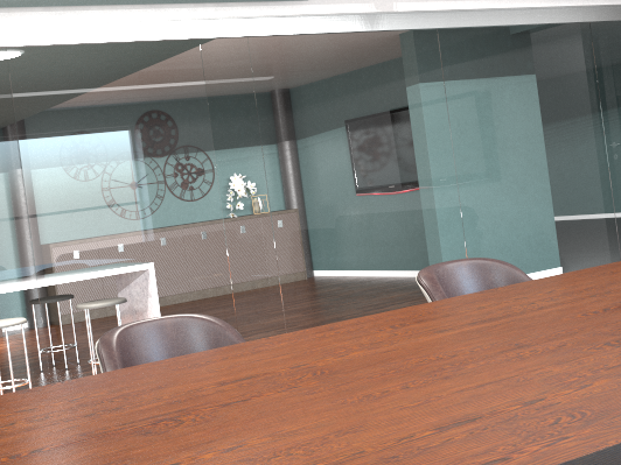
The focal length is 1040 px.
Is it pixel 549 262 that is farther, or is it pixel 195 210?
pixel 549 262

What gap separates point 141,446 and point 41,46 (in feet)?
11.4

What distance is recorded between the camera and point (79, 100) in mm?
4810

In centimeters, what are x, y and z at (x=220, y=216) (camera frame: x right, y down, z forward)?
(-46, -8, 519)

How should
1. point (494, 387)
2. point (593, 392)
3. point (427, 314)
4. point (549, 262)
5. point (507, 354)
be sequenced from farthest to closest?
point (549, 262) → point (427, 314) → point (507, 354) → point (494, 387) → point (593, 392)

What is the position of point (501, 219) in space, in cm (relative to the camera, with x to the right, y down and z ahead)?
(113, -8, 620)

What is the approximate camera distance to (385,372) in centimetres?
197

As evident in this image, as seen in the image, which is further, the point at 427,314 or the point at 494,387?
the point at 427,314

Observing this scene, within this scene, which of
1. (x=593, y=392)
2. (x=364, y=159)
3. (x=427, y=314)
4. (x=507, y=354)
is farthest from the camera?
(x=364, y=159)

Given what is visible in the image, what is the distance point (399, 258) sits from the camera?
19.0 ft

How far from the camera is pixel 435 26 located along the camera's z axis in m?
5.96

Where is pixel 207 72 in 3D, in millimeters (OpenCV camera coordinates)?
(-521, -807, 5178)

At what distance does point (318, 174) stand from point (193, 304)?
1.00 metres

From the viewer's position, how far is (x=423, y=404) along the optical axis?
1.66 meters

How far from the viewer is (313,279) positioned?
5.48m

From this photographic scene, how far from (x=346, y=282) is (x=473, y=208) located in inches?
39.3

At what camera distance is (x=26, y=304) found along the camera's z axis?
4658 mm

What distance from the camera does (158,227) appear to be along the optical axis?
5.01 m

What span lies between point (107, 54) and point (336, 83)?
132 cm

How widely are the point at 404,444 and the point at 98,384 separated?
1002 millimetres

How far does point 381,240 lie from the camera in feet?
18.8

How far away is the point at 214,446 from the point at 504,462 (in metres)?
0.46

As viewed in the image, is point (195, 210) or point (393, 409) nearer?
point (393, 409)
